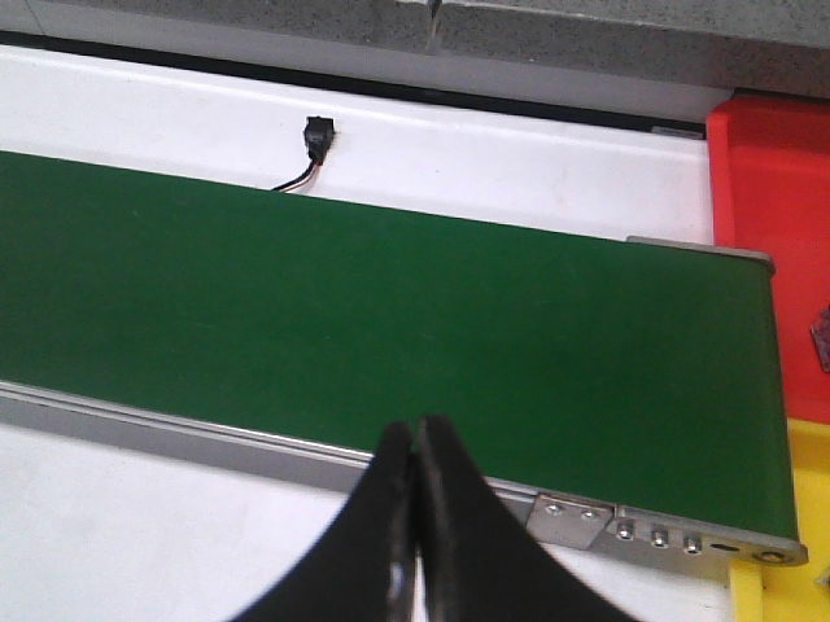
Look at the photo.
### The gripper tips — how far from the small black connector located at (318, 132) in centimetres? Digits only.
41.8

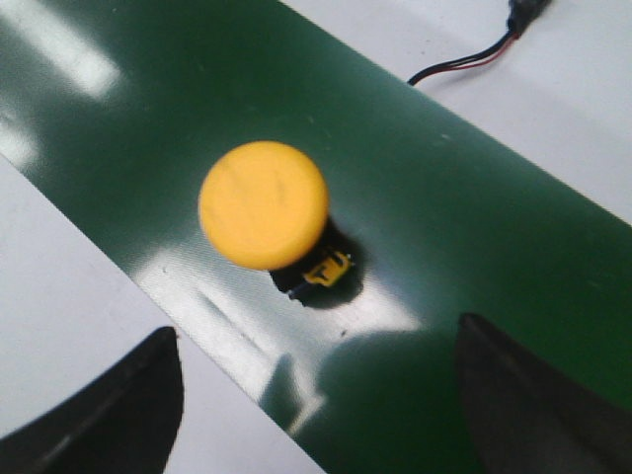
### The gripper tips — how far from the small black connector located at (523, 19) in centimetres? Digits only.
25.7

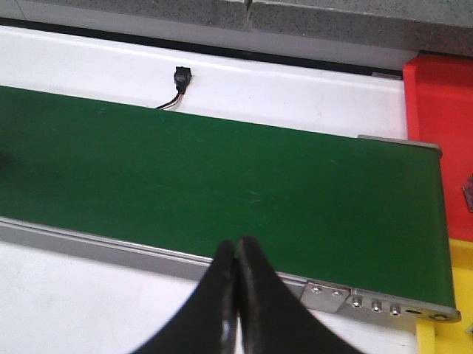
### The gripper tips — how far from the yellow tray located at (437, 338) in centimetres? Digits only.
29.0

